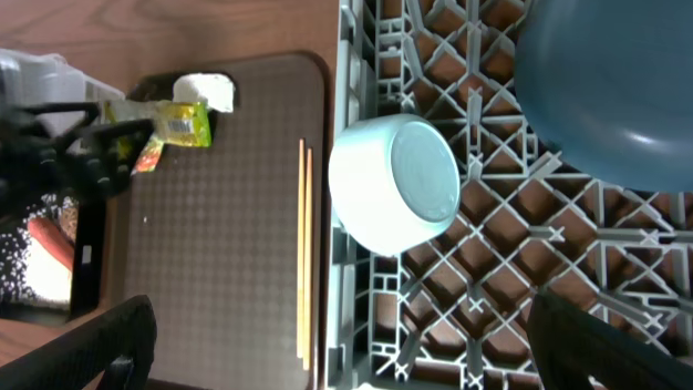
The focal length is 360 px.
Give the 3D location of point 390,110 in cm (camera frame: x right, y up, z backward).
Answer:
(4.7, 9.0, -38.2)

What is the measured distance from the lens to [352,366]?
1.044ft

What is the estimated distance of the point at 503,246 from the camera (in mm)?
338

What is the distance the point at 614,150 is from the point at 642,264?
0.118 meters

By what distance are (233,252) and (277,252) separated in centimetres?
6.0

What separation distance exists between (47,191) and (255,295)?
0.736 feet

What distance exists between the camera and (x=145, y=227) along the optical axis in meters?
0.475

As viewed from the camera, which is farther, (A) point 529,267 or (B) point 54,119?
(B) point 54,119

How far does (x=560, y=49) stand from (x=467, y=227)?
16.9 centimetres

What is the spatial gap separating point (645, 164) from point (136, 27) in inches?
24.55

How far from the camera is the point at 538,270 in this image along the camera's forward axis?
12.92 inches

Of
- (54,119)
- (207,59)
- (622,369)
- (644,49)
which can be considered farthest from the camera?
(207,59)

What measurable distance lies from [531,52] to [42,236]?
0.632 m

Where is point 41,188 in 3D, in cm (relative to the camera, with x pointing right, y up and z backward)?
(-26.9, 0.5, -31.3)

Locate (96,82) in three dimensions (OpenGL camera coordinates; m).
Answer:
(-0.330, 0.149, -0.469)

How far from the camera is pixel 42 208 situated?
1.768 feet

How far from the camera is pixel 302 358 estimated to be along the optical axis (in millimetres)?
390

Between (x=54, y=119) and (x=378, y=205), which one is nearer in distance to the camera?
(x=378, y=205)

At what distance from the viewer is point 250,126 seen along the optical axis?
0.438 metres

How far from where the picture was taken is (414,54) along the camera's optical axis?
1.046 feet

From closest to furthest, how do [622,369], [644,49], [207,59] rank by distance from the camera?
[622,369]
[644,49]
[207,59]

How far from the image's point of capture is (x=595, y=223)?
310mm

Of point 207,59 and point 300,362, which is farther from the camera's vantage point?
point 207,59
